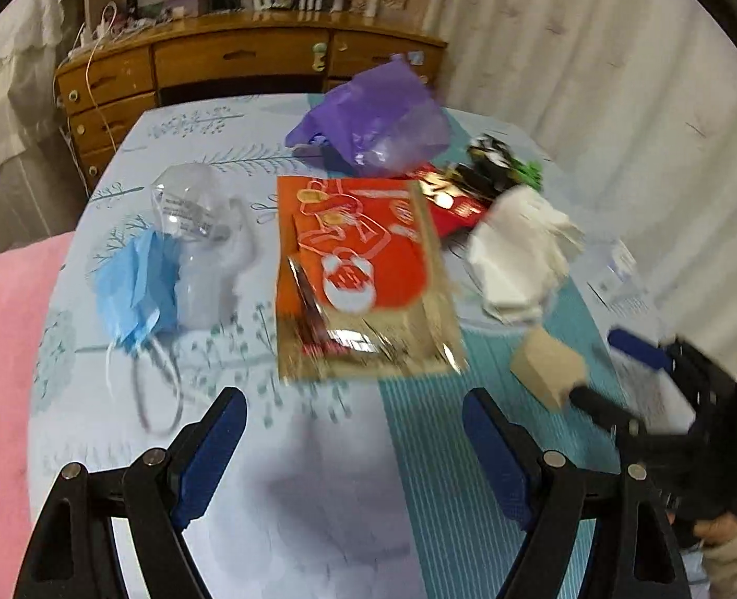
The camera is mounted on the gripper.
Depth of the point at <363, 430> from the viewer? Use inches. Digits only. 6.6
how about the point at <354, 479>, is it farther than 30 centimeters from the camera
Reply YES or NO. NO.
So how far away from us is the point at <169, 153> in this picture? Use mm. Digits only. 273
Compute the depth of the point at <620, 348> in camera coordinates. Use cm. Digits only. 18.3
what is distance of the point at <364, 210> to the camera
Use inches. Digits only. 8.8
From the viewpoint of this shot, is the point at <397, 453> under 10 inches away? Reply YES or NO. YES.
